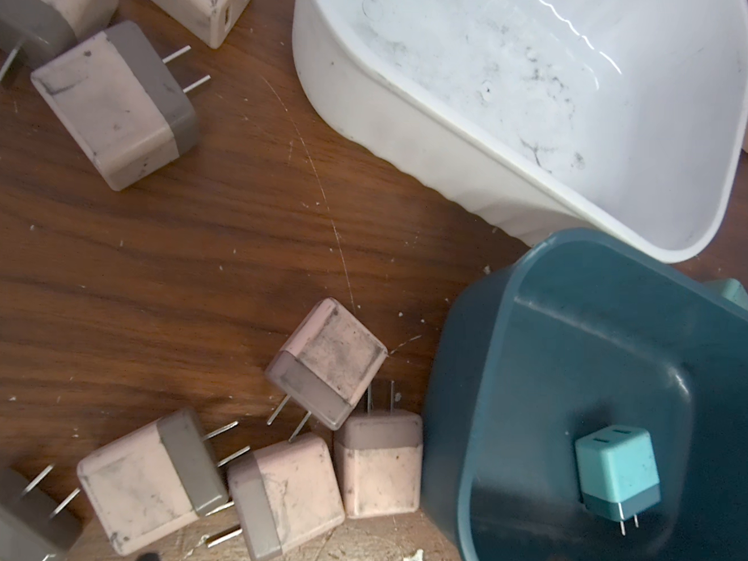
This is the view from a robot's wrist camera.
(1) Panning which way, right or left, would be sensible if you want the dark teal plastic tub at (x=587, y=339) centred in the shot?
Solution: Right
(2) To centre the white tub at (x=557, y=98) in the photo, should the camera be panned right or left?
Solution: Right
